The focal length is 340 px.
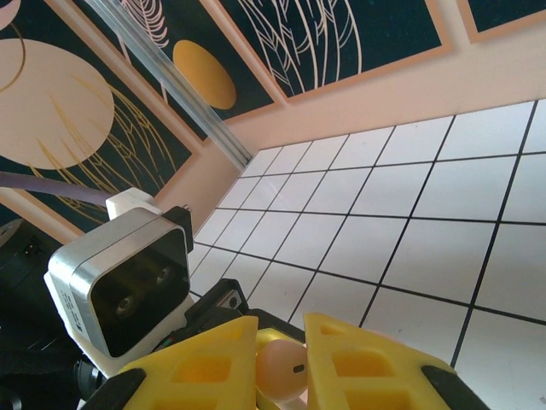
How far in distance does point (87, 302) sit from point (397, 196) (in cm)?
43.2

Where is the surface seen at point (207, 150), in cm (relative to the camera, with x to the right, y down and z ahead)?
(-17.3, -15.4, 89.7)

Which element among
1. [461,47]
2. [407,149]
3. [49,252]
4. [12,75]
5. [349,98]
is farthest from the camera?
[12,75]

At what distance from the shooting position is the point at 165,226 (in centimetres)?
12.5

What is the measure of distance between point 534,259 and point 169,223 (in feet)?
1.09

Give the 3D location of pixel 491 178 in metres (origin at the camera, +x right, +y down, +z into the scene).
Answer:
(0.256, -0.035, 0.391)

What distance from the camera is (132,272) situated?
0.376 feet

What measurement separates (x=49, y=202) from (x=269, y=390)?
2.455 ft

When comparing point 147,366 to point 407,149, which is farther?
point 407,149

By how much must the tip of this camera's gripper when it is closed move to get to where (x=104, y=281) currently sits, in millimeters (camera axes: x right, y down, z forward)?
(-55, -11, 12)

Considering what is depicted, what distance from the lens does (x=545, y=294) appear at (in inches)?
11.12

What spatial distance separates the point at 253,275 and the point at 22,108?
1.832 feet

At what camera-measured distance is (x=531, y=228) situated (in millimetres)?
325

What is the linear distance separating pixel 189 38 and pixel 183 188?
0.35m

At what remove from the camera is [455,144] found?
46.3cm

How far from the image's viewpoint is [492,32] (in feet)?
1.30

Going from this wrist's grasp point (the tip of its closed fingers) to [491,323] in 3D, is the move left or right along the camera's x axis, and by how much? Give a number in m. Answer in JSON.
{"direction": "right", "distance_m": 0.190}

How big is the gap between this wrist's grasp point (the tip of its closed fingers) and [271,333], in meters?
0.06

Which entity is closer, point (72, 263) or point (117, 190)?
point (72, 263)

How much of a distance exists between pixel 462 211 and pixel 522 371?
0.18 metres

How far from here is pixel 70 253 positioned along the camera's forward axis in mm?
109

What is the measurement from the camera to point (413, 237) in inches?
15.96

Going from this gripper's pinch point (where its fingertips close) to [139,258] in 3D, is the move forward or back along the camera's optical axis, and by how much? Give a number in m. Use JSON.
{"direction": "forward", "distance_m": 0.022}

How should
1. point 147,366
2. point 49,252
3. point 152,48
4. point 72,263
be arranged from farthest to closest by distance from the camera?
point 152,48, point 49,252, point 72,263, point 147,366

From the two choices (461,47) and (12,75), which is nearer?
(461,47)

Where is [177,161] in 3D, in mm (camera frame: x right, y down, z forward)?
(-238, -117, 846)

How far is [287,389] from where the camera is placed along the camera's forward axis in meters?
0.09
